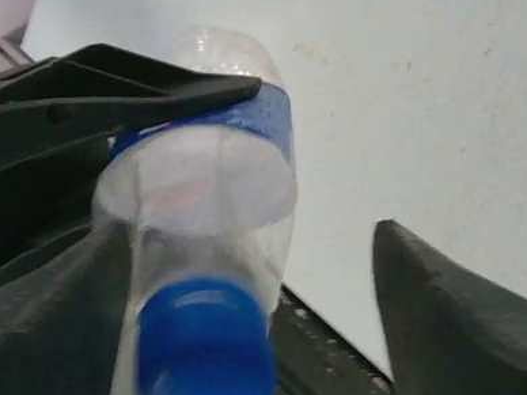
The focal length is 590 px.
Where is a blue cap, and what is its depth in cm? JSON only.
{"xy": [207, 367], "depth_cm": 11.7}
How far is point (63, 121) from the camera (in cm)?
20.3
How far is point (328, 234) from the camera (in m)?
0.432
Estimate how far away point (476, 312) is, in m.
0.086
